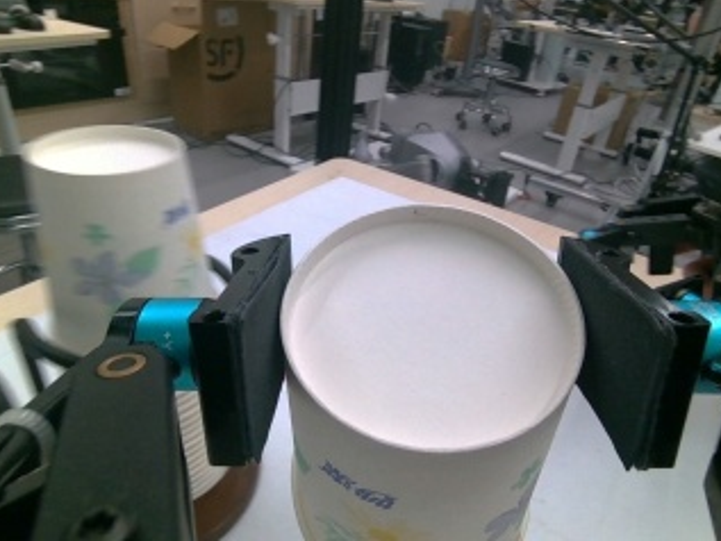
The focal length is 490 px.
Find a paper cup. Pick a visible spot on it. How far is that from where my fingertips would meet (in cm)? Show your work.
Where the fingertips would meet: pixel (425, 295), depth ≈ 11.2 cm
Paper cup: pixel (433, 371), depth ≈ 8.3 cm
Ahead = object depth − fingertip depth = 8.3 − 11.2 = -2.9 cm
Right of the fingertips ≈ -0.1 cm
Down from the fingertips ≈ 1.1 cm
Total distance = √(ahead² + right² + down²) = √((-2.9)² + (-0.1)² + 1.1²) = 3.1 cm
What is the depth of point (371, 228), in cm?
10.1
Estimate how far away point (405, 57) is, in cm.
437.5
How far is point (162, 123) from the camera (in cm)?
277.8
